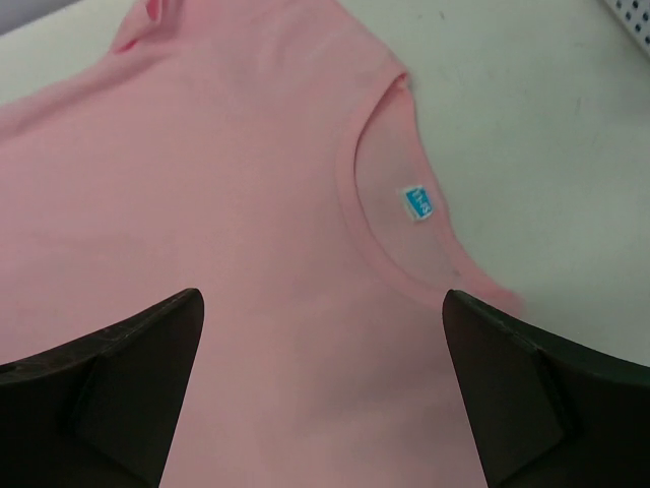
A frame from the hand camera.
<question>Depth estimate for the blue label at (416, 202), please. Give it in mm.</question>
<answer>292 mm</answer>
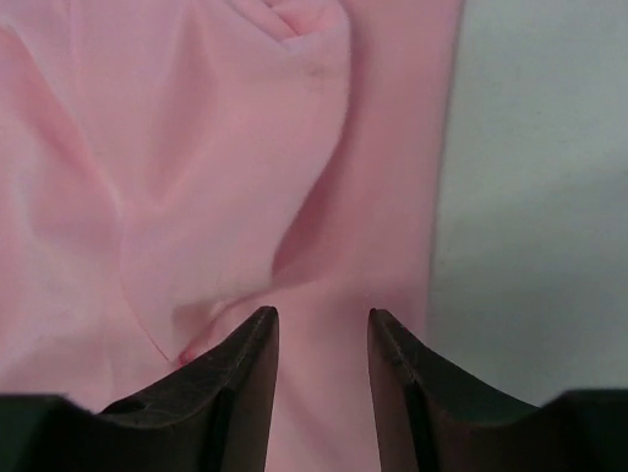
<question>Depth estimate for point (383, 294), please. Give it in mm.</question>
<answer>193 mm</answer>
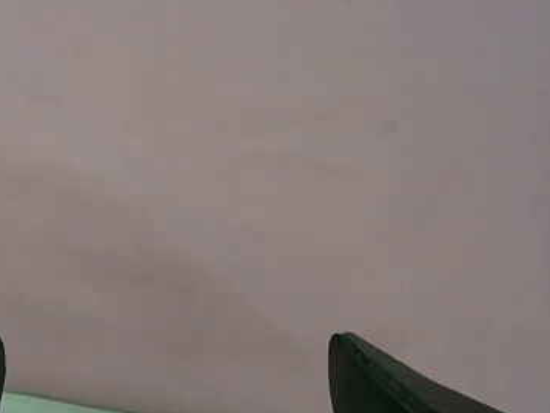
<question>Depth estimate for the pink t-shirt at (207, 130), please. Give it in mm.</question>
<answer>294 mm</answer>
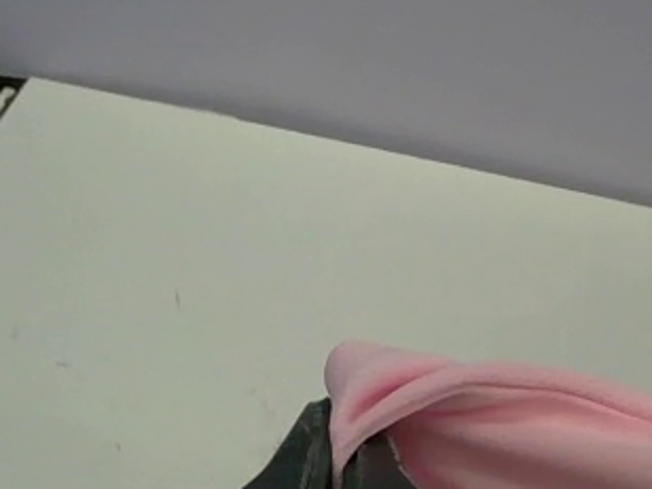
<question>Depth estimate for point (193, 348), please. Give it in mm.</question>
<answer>553 mm</answer>
